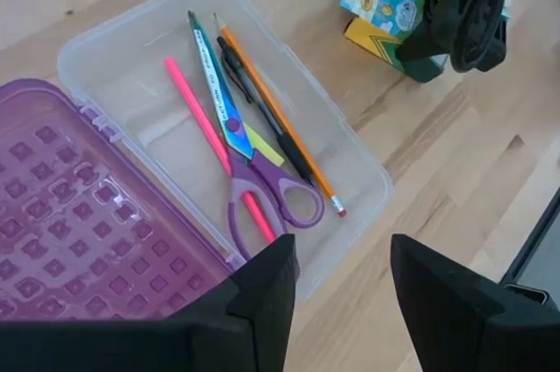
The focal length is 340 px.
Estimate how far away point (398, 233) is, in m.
0.315
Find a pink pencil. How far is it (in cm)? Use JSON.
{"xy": [176, 73], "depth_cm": 24.5}
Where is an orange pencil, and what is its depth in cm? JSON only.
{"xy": [224, 31], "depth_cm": 26.5}
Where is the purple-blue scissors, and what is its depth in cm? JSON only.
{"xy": [258, 177], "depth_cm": 24.8}
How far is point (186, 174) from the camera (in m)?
0.247
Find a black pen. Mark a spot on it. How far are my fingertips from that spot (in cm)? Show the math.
Where the fingertips would meet: at (345, 251), depth ≈ 11.0 cm
Black pen: at (234, 68), depth ≈ 26.1 cm
Forward = object depth - fingertip depth = 26.1 - 11.0 = 15.1 cm
Right of the fingertips ≈ -7.1 cm
Down from the fingertips ≈ -11.3 cm
Total distance = √(forward² + right² + down²) = √(15.1² + (-7.1)² + (-11.3)²) = 20.2 cm
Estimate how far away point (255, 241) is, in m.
0.259
